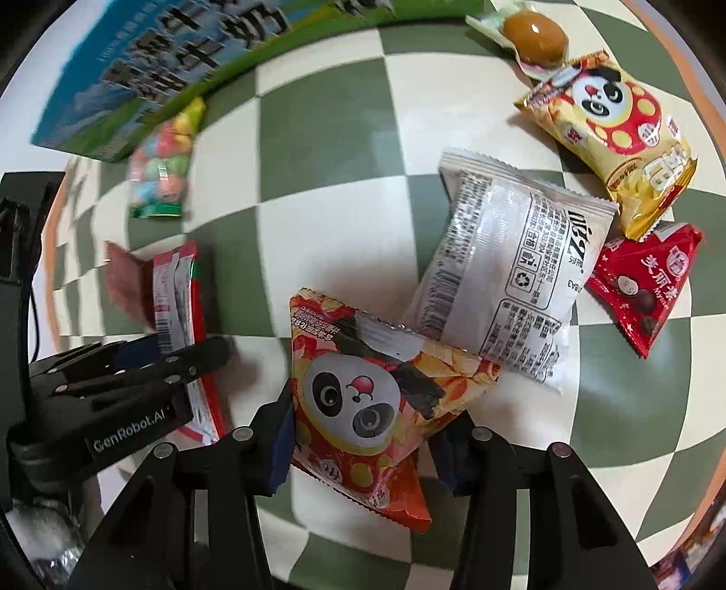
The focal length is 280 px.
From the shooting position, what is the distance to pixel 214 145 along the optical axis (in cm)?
14.0

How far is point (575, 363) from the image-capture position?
10.0 centimetres

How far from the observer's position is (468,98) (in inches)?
3.86

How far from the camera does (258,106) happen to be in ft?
0.418

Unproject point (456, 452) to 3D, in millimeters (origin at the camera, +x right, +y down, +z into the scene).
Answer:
(27, 43, 71)

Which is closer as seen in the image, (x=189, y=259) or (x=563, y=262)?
(x=563, y=262)

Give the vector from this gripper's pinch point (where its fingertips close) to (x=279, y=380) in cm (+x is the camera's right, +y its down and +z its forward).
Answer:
(-4.8, 0.5, 1.8)

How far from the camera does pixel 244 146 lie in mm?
134

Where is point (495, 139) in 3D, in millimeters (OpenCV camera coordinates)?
(59, -76, 99)

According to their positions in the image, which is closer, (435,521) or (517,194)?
(517,194)

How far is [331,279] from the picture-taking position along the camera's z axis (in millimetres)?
131

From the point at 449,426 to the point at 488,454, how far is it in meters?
0.019

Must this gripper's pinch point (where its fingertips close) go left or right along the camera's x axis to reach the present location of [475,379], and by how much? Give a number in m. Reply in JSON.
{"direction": "right", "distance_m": 0.031}

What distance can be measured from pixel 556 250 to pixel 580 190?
39 mm

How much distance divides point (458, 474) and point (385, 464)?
0.95 inches

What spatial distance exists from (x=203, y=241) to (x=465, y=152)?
156mm

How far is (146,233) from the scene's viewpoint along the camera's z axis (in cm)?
16.8

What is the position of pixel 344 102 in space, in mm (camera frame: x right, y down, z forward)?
(-10, -105, 114)

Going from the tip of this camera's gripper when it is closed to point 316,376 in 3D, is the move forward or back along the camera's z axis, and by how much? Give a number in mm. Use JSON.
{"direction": "back", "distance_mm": 44}

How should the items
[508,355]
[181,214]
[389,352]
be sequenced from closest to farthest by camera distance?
[389,352]
[508,355]
[181,214]

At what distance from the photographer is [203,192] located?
0.146 metres

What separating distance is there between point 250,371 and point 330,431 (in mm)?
90

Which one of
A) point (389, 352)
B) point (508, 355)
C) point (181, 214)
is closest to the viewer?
point (389, 352)

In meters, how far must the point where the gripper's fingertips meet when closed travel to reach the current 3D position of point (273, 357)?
0.054

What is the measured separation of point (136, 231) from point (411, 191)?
222mm

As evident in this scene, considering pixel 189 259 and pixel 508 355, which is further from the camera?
pixel 189 259

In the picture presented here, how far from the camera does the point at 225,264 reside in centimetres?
14.7
